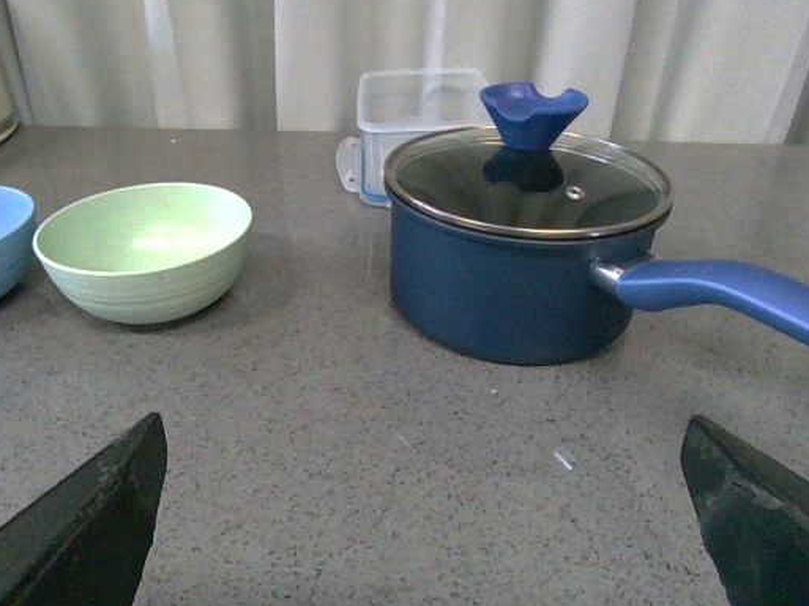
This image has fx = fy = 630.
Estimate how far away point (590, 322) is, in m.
0.35
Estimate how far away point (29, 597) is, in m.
0.07
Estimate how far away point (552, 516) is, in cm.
27.2
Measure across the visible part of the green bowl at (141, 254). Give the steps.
Physical span ≈ 12.4 cm
Opposite edges: (35, 253), (245, 253)
Span in pixels = 245 − 35 = 210 px
